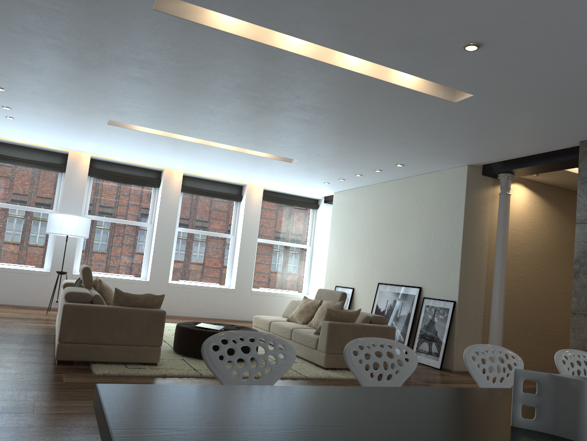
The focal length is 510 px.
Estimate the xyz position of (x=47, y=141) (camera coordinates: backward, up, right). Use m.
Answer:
(-9.11, 1.41, -4.40)

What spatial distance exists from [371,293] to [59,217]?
18.4ft

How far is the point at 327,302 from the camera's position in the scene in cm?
740

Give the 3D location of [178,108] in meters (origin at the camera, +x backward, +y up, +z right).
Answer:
(-6.34, 1.39, -1.43)

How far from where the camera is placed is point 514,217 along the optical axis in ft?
25.8

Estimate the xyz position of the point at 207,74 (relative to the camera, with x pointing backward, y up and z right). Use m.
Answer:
(-5.11, 1.46, -0.86)

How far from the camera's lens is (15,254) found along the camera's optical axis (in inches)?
381

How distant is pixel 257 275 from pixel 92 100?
20.4 ft

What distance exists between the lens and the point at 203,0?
368 centimetres

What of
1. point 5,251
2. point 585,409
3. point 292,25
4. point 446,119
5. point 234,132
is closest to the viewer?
point 585,409

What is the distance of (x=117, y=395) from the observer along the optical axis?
136 centimetres

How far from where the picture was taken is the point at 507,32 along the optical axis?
3.67m

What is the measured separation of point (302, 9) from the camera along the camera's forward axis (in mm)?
3661

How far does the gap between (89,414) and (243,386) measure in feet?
7.90

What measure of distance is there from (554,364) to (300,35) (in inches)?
269

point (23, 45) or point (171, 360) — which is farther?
point (171, 360)

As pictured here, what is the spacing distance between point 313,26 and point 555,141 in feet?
12.0

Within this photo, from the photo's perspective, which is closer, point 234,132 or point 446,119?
point 446,119

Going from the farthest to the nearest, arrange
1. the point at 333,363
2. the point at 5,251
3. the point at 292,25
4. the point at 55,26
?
the point at 5,251 → the point at 333,363 → the point at 55,26 → the point at 292,25

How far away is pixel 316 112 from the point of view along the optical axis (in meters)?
5.90

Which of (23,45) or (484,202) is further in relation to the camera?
(484,202)

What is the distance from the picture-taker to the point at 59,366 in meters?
4.85

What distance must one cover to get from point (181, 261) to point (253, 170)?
9.11 feet
